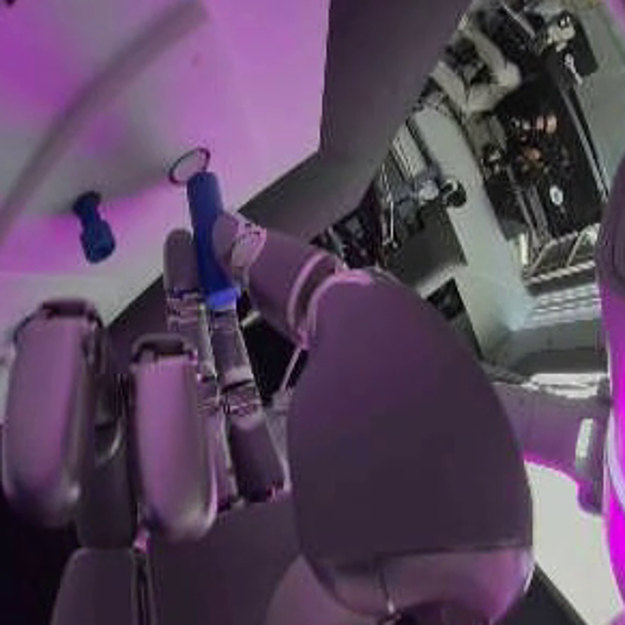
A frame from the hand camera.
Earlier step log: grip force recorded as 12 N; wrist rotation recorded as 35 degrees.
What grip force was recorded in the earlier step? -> 12 N
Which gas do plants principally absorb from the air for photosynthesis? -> Carbon dioxide
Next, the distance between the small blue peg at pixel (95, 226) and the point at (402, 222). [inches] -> 63.2 inches.
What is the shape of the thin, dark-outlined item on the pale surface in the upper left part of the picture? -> A ring
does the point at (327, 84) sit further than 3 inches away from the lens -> Yes.
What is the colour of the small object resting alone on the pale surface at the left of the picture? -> Blue
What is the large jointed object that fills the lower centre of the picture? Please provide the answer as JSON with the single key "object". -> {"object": "robotic hand"}
